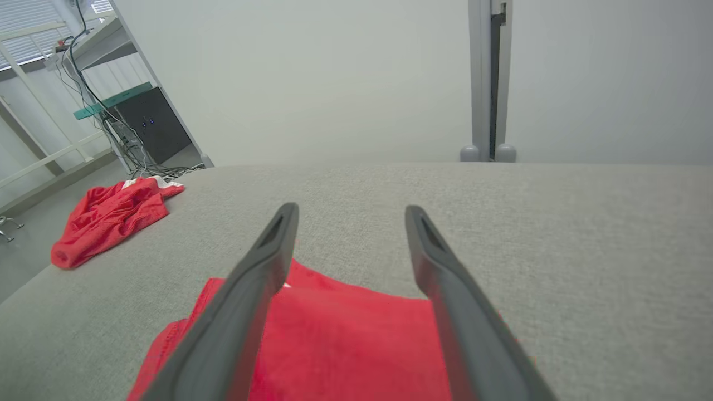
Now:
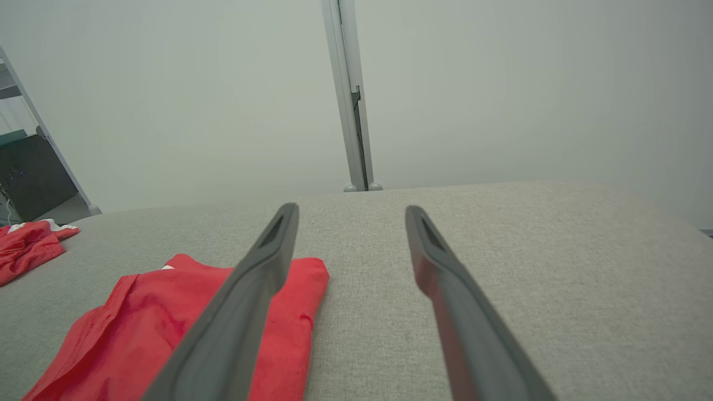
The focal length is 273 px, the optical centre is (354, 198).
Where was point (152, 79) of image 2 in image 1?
[246, 19]
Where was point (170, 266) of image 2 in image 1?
hidden
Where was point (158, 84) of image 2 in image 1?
[253, 25]
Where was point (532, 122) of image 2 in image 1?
out of view
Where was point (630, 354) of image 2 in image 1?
out of view
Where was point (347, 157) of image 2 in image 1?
[471, 109]
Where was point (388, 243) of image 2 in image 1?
[606, 280]
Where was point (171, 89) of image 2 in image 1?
[266, 29]
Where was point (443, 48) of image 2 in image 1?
out of view
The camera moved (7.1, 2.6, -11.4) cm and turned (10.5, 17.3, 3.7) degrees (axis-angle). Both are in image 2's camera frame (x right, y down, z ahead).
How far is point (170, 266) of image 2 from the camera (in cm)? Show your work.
Same point in image 1: hidden, so can't triangulate
Depth by eye ~ 28.8 cm
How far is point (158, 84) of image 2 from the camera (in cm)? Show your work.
Same point in image 1: (253, 25)
Lens distortion: small
With the camera's turn undone = (253, 25) rotated by (-10.5, -17.3, -3.7) degrees = (150, 75)
Parallax in y = 75 - 84 = -9 px, too small to triangulate
Depth by eye ~ 71.4 cm
